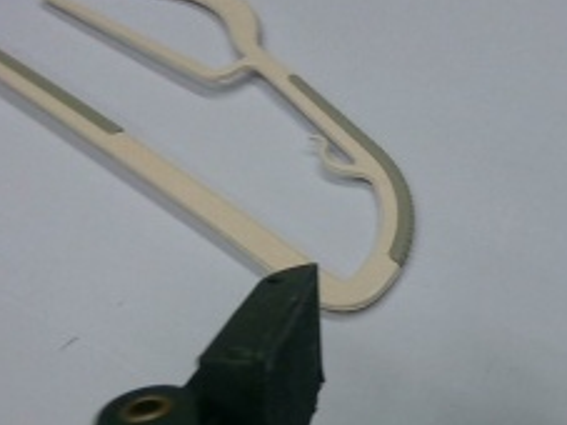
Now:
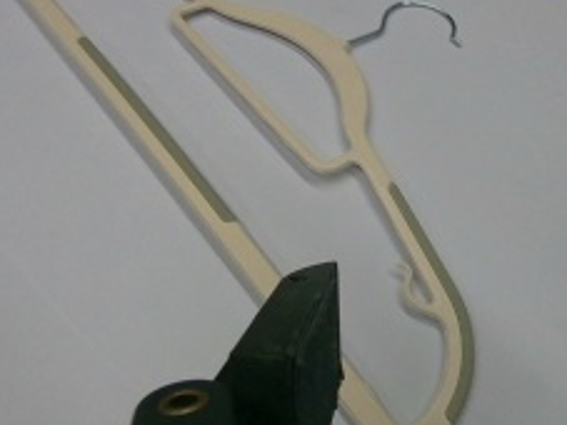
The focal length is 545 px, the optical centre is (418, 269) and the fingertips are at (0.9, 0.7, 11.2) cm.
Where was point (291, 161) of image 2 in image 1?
[183, 84]
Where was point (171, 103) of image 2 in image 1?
[45, 58]
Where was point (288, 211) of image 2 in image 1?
[183, 119]
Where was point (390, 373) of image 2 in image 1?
[321, 237]
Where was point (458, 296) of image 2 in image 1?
[380, 150]
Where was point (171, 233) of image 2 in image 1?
[50, 156]
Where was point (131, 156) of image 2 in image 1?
[2, 103]
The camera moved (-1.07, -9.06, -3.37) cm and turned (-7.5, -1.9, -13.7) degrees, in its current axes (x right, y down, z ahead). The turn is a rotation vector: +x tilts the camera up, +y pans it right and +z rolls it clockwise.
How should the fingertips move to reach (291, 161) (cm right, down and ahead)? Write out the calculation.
In image 1: (183, 84)
Lens distortion: small
Corrected for the turn = (183, 84) rotated by (7.5, 1.9, 13.7) degrees = (252, -48)
Disparity in y = -48 - 161 = -209 px
Pixels from centre = -48 - 269 = -317 px
Depth = (focal length × move down - pixels from centre × move ahead) / disparity = (545 × (-9.06) - (-317) × (-3.37)) / (-209) = (-4937.7 - 1068.29) / (-209) = -6005.99 / (-209) = 28.7 cm
Right of the camera = (x - centre x) × depth / focal length = (291 - 418) × 28.7 / 545 = -6.7 cm
Down from the camera = (y - centre y) × depth / focal length = (161 - 269) × 28.7 / 545 = -5.7 cm
Offset = (right, down, depth) - fingertips = (-6.7, -5.7, 28.7) - (0.9, 0.7, 11.2) = (-7.6, -6.4, 17.5) cm
Would the fingertips close on that exact spot? no
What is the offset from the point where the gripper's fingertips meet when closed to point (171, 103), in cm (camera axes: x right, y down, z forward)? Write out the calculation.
In image 1: (45, 58)
Lens distortion: small
Corrected for the turn = (45, 58) rotated by (7.5, 1.9, 13.7) degrees = (117, -110)
Disparity in y = -110 - 103 = -213 px
Pixels from centre = -110 - 269 = -379 px
Depth = (focal length × move down - pixels from centre × move ahead) / disparity = (545 × (-9.06) - (-379) × (-3.37)) / (-213) = (-4937.7 - 1277.23) / (-213) = -6214.93 / (-213) = 29.2 cm
Right of the camera ≈ -13.4 cm
Down from the camera ≈ -8.9 cm
Offset = (right, down, depth) - fingertips = (-13.4, -8.9, 29.2) - (0.9, 0.7, 11.2) = (-14.3, -9.6, 18.0) cm
Would the fingertips close on that exact spot? no
